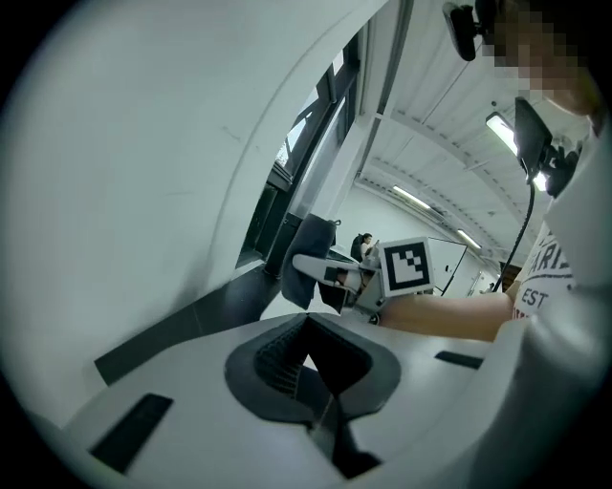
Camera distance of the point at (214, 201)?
7.9 in
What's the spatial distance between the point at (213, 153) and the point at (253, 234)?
43.2 in
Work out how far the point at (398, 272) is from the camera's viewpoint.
6.0 in
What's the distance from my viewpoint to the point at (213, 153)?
6.1 in
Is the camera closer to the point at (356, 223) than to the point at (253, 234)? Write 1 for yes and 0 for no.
0
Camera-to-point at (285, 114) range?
9.2 in
